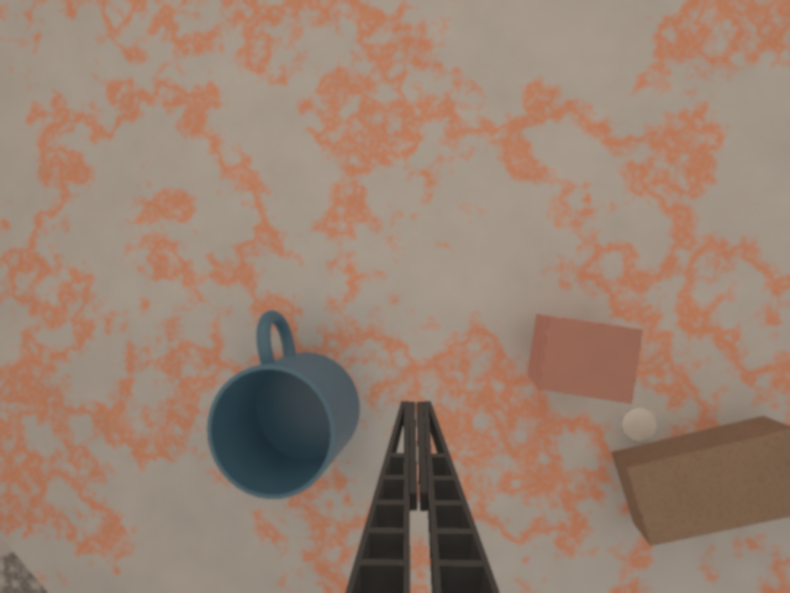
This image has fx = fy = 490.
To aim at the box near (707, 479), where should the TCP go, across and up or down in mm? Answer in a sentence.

Move 198 millimeters to the right and 140 millimeters down to align with the box near (707, 479).

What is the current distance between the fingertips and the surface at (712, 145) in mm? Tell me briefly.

My estimate: 325 millimeters.

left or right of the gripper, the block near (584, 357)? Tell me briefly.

Going by the photo, right.

